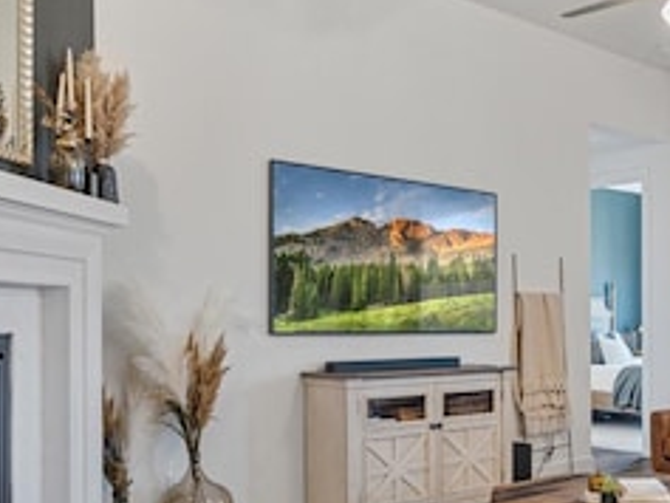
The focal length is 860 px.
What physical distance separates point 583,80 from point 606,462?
3.17m

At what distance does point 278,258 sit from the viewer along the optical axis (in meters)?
5.00

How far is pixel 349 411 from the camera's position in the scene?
182 inches

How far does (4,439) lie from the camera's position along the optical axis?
3714mm

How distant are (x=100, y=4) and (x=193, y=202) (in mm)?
1009

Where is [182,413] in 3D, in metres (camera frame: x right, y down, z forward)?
(-0.69, 0.79, 4.37)

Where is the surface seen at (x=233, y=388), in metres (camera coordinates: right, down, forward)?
(-0.50, 0.74, 4.79)

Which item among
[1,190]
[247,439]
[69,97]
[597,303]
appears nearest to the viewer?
[1,190]

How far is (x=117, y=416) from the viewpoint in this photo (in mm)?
4317

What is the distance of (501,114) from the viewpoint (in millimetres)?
6116

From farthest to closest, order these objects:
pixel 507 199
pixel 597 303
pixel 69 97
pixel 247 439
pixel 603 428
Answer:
pixel 597 303 > pixel 603 428 > pixel 507 199 > pixel 247 439 > pixel 69 97

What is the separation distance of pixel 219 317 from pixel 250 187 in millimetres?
743

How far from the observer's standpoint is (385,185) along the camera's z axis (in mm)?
5461

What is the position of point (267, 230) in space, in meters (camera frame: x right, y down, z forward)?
(-0.33, -0.10, 4.98)

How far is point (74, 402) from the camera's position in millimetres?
3897

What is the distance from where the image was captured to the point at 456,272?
5753 mm

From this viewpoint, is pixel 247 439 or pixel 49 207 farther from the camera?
pixel 247 439

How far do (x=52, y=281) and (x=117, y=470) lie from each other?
0.98 meters

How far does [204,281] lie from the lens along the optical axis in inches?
187

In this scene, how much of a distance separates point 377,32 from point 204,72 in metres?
1.22

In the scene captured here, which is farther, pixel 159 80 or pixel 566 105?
pixel 566 105

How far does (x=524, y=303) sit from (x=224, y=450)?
2443mm

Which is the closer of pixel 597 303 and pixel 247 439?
pixel 247 439
